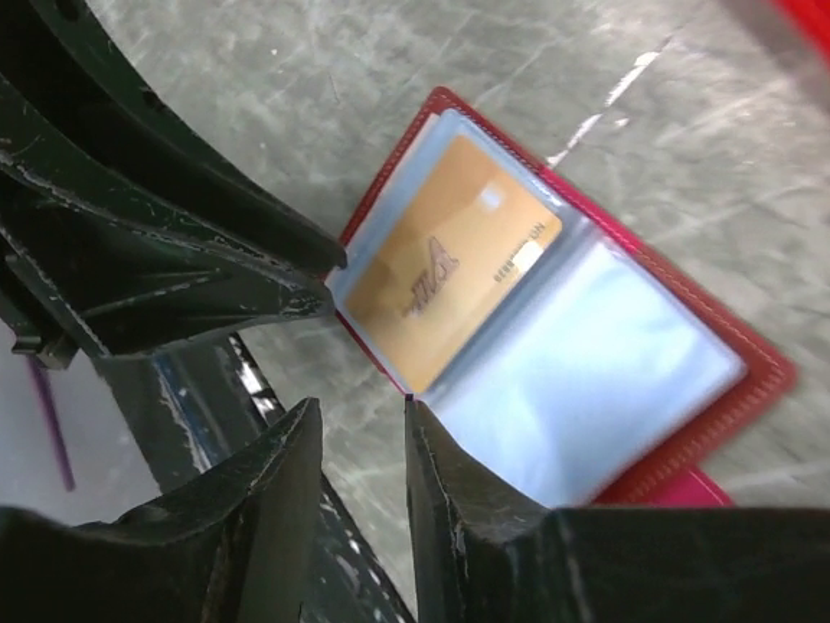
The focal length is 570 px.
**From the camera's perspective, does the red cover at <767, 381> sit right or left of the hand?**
Right.

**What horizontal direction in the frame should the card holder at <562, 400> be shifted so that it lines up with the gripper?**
Left.

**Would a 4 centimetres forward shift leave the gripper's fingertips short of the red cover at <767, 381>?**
No.

